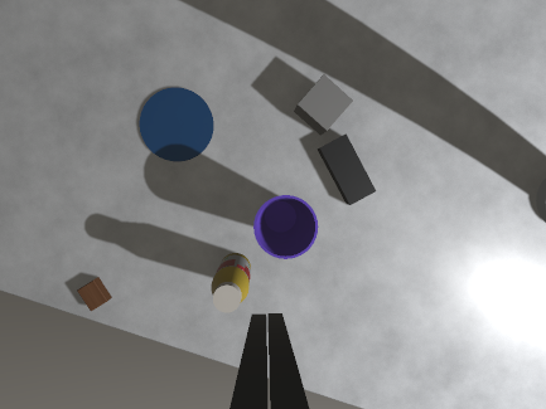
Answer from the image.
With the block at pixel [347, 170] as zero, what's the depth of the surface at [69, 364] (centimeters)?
Approx. 34.4 centimetres
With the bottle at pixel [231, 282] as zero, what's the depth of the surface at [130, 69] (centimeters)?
Approx. 9.4 centimetres
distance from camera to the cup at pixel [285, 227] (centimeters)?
Approx. 50.9 centimetres
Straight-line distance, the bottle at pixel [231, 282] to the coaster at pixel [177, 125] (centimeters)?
Approx. 23.5 centimetres
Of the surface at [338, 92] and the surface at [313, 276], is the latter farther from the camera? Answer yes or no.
Yes
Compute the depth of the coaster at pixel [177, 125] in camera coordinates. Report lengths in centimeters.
Approx. 49.3 centimetres
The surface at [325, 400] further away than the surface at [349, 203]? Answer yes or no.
Yes
